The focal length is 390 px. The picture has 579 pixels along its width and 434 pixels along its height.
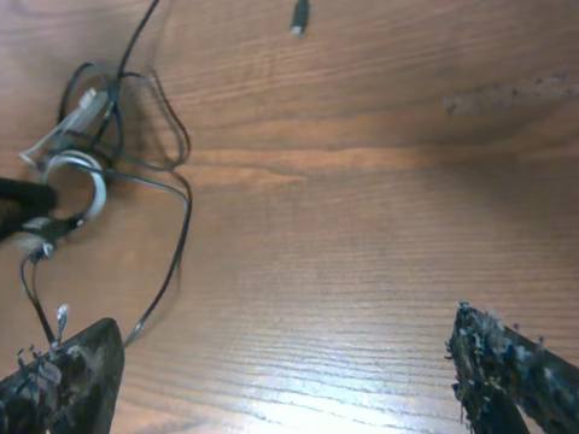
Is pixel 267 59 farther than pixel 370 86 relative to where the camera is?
Yes

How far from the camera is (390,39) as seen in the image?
28.7cm

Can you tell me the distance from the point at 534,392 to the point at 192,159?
0.971ft

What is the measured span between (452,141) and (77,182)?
327 mm

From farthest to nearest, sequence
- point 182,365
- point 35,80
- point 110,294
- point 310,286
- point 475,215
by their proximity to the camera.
1. point 35,80
2. point 110,294
3. point 182,365
4. point 310,286
5. point 475,215

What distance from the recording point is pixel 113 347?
94mm

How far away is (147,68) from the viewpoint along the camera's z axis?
35.9 centimetres

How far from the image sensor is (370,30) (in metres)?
0.293

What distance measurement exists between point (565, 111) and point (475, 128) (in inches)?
1.97

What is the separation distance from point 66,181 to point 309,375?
0.288 m

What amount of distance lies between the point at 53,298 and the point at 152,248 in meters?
0.116

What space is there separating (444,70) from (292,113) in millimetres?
111

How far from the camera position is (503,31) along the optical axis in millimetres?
263

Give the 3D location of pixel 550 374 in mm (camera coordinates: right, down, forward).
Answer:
(43, 26, 66)

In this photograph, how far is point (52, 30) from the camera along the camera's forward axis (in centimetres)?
41.3

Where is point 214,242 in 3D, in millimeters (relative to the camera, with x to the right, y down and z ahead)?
(-59, 20, 307)

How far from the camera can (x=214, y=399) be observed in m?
0.286

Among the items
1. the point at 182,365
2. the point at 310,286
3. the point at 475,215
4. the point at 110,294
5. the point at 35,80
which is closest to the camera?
the point at 475,215

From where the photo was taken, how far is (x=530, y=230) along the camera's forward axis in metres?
0.239

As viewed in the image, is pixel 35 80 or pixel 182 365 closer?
pixel 182 365

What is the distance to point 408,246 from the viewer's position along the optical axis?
0.260 metres

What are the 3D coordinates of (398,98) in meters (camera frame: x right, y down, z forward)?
(0.077, -0.084, 0.278)
